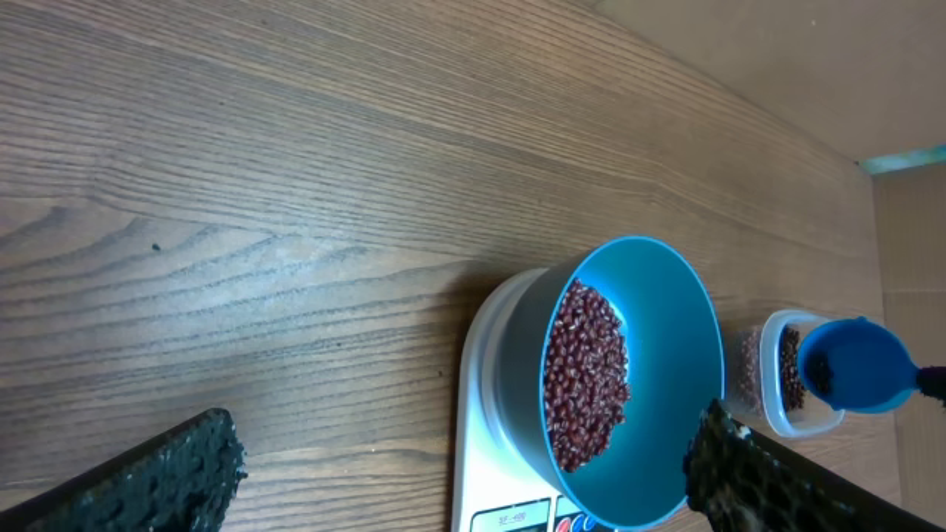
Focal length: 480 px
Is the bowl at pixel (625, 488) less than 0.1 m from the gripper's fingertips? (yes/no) no
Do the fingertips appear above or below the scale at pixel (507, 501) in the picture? above
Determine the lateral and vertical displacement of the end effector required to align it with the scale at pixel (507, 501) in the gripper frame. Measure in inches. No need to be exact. right by 1 in, down by 8 in
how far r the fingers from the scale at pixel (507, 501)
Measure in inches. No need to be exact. 10 in
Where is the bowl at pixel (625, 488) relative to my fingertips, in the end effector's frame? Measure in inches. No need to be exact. right by 4 in, down by 7 in, forward by 6 in
